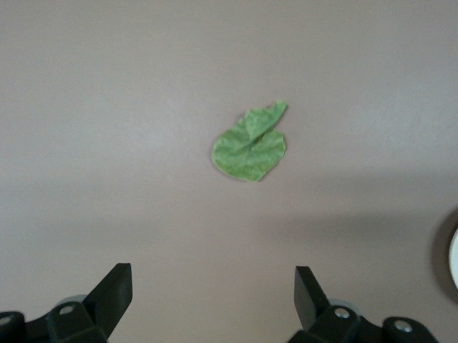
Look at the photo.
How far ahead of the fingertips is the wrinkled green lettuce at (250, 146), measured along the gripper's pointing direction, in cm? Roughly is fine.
Roughly 29 cm.
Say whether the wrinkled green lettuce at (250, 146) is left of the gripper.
No.
